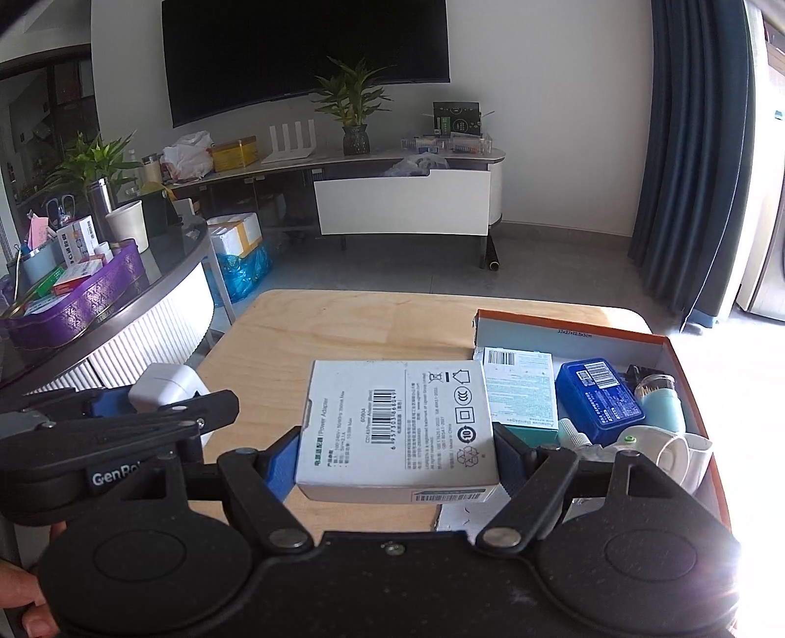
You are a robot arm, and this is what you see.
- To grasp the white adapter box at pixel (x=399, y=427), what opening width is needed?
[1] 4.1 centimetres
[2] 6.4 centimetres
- [2] 6.4 centimetres
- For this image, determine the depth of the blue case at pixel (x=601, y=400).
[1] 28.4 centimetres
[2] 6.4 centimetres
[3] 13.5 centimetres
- [1] 28.4 centimetres
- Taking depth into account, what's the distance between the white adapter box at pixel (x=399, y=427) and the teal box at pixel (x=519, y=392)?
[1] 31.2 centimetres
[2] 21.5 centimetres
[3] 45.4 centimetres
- [2] 21.5 centimetres
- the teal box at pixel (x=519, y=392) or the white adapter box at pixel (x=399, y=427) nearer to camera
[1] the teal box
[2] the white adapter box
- [2] the white adapter box
